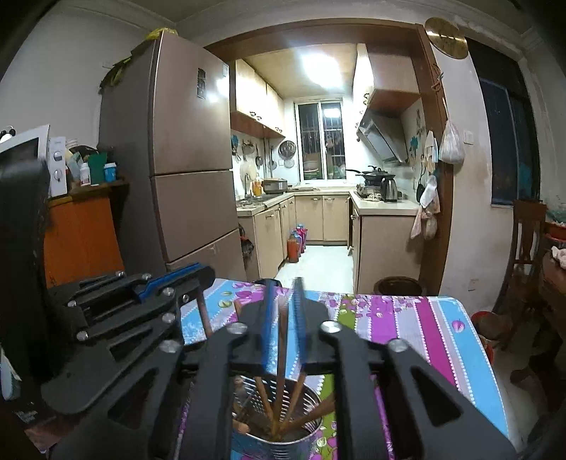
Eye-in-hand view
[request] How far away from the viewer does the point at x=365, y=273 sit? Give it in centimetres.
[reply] Close to 158.4cm.
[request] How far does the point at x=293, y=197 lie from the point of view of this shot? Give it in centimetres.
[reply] The camera is 297.3cm from the point at x=293, y=197.
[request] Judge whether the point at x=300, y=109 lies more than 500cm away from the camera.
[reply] No
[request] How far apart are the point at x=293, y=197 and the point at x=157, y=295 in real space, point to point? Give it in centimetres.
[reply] The distance is about 291.6cm.
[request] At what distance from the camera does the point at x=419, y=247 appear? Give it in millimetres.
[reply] About 1405mm from the camera.
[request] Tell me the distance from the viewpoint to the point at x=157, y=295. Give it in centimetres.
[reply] Its depth is about 11.7cm.
